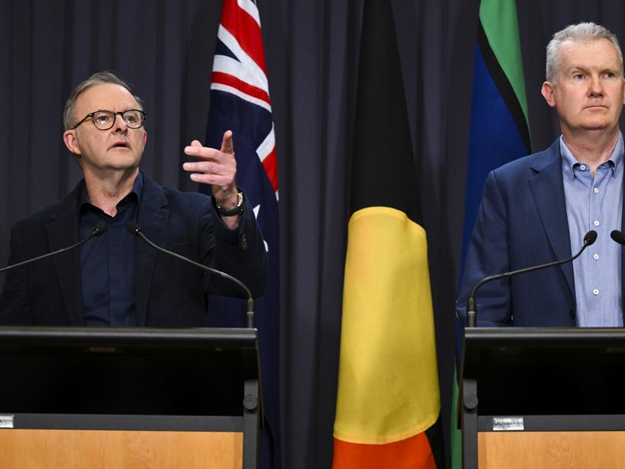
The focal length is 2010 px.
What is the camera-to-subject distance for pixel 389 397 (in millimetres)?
6654

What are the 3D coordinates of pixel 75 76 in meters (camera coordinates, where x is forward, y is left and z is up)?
(8.43, 0.99, 0.66)

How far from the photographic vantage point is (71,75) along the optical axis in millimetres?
8450

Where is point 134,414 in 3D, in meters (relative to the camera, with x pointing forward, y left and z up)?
(4.08, 0.36, -0.37)

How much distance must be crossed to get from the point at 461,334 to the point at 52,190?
2.39 metres

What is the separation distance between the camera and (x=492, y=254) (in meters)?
5.49

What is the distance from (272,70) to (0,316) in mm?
2970

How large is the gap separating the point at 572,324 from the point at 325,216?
301cm

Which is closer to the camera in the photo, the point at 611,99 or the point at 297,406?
the point at 611,99

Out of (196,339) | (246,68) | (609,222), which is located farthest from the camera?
(246,68)

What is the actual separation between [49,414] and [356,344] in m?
2.82

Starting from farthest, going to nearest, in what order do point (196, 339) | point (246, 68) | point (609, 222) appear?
point (246, 68) > point (609, 222) > point (196, 339)

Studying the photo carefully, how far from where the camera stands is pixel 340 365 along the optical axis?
689cm

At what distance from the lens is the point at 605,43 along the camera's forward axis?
19.0ft

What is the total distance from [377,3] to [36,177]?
5.65 ft

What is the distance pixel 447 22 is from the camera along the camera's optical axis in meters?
8.45

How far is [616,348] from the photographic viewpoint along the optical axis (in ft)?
13.0

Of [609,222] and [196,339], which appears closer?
[196,339]

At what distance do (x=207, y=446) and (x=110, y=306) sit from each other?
158cm

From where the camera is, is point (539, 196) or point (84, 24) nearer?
point (539, 196)

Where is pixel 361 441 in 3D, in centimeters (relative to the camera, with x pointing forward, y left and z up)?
(663, -16, -68)

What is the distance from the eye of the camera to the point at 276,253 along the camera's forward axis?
7520 mm

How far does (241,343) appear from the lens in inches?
155
